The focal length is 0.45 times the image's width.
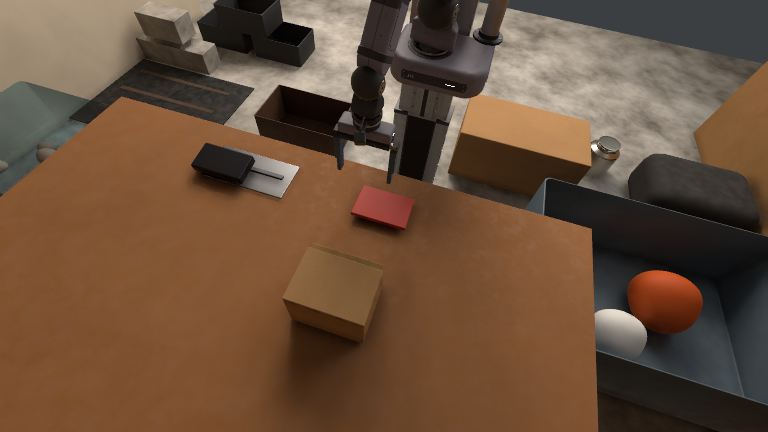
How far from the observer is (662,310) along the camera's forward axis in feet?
5.140

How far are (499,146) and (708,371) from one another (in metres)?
1.412

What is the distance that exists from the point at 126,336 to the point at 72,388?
4.89 inches

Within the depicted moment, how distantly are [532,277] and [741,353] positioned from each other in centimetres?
150.5

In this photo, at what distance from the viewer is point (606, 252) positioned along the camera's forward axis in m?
1.950

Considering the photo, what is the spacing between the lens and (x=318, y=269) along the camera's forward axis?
0.774 meters

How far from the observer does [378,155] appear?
7.406 feet

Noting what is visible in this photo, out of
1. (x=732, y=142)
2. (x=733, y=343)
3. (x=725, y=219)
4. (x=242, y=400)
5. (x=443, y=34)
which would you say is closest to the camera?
(x=242, y=400)

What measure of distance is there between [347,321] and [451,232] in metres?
0.426

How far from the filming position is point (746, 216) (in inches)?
72.01

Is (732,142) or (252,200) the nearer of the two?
(252,200)

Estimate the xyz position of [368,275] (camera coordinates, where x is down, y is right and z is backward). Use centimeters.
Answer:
(12.9, -3.4, -77.4)

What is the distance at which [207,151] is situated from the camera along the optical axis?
105.8 centimetres

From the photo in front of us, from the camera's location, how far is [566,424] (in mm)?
754

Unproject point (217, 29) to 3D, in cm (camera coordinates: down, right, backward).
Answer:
(-139.8, -124.8, -267.1)

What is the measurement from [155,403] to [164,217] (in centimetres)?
47.1

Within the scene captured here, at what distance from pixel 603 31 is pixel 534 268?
3476 millimetres

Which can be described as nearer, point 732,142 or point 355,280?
point 355,280

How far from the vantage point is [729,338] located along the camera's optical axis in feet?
5.631

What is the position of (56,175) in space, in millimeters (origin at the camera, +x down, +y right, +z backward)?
(-117, -944, -1027)

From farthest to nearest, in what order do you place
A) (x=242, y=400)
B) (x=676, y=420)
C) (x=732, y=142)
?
(x=732, y=142)
(x=676, y=420)
(x=242, y=400)

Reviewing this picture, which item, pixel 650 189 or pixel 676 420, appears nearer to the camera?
pixel 676 420

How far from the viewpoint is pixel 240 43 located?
270.7 cm
